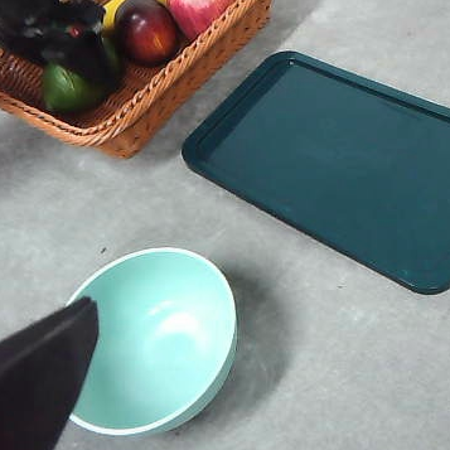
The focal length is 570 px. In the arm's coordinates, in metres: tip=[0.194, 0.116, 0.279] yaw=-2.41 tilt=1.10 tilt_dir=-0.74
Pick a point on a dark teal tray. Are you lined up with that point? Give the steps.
Dark teal tray: at (392, 178)
Spot straight below the gripper: below the picture
Offset right in the picture ≈ 0.023 m
Offset up in the picture ≈ 0.244 m
Picture right, in the arm's axes = (cos(yaw), sin(yaw)) = (cos(-2.41), sin(-2.41)) = (-0.744, -0.668)
Picture up, in the arm's axes = (-sin(yaw), cos(yaw)) = (0.668, -0.744)
Move = offset right · picture right + offset up · picture up = 0.023 · (-0.744, -0.668) + 0.244 · (0.668, -0.744) = (0.146, -0.197) m
New position = tip + move = (0.194, 0.116) + (0.146, -0.197) = (0.340, -0.081) m
Distance to move = √(0.146² + (-0.197)²) = 0.245 m
Lined up (within 0.02 m)? 0.245 ≥ 0.02, so no
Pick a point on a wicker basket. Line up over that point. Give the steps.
Wicker basket: at (121, 125)
Spot straight below the gripper: below the picture
Offset right in the picture ≈ -0.188 m
Offset up in the picture ≈ 0.277 m
Picture right, in the arm's axes = (cos(yaw), sin(yaw)) = (cos(-2.41), sin(-2.41)) = (-0.744, -0.668)
Picture up, in the arm's axes = (-sin(yaw), cos(yaw)) = (0.668, -0.744)
Move = offset right · picture right + offset up · picture up = -0.188 · (-0.744, -0.668) + 0.277 · (0.668, -0.744) = (0.325, -0.081) m
New position = tip + move = (0.194, 0.116) + (0.325, -0.081) = (0.519, 0.035) m
Distance to move = √(0.325² + (-0.081)²) = 0.335 m
Already lined up (within 0.02 m)? 0.335 ≥ 0.02, so no
